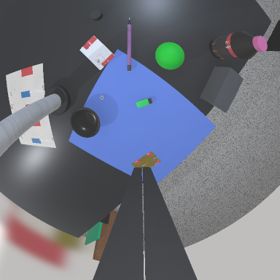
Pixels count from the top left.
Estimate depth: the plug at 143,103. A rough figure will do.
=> 34cm
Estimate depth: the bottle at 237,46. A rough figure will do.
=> 16cm
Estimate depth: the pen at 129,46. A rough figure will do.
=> 26cm
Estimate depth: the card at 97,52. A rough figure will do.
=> 28cm
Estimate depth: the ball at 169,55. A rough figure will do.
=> 23cm
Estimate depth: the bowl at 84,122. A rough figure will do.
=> 37cm
